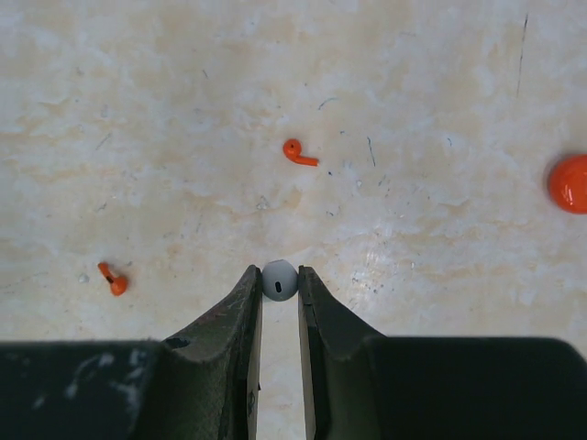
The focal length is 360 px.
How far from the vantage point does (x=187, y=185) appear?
12.00 inches

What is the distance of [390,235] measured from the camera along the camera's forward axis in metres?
0.307

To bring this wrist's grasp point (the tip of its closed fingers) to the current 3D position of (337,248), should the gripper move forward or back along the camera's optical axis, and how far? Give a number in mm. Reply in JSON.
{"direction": "forward", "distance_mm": 159}

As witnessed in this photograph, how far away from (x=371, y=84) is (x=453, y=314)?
20.9 cm

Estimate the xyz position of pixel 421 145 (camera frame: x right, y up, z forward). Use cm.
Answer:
(10.7, 6.5, 30.0)

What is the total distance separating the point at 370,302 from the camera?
312 millimetres

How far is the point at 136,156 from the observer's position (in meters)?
0.303

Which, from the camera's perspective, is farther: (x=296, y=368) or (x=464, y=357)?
(x=296, y=368)

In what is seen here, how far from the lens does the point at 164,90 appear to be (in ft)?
0.978

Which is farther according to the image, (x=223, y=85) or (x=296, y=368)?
(x=296, y=368)

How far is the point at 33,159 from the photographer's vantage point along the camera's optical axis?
0.304 m

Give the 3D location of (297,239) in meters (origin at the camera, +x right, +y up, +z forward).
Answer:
(0.004, -0.014, 0.308)

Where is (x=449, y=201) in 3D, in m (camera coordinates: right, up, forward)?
(0.133, 0.019, 0.304)

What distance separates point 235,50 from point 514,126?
0.241 meters

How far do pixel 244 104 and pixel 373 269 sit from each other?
0.583ft

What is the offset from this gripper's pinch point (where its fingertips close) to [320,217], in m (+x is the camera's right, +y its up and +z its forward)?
(0.027, 0.025, 0.157)

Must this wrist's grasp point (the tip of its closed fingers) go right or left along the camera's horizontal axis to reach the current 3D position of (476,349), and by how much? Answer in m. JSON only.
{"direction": "right", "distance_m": 0.021}

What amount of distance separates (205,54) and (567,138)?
310 millimetres

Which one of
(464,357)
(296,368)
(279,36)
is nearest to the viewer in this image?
(464,357)

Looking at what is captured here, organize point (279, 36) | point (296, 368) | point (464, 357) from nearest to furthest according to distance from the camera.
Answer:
point (464, 357), point (279, 36), point (296, 368)

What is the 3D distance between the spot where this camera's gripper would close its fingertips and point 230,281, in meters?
0.173

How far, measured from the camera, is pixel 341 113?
298 millimetres

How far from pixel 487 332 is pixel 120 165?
349mm

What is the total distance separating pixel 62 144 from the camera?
303 mm

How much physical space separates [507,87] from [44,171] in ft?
1.304

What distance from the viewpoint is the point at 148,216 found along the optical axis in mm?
308

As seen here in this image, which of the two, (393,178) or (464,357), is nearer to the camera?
(464,357)
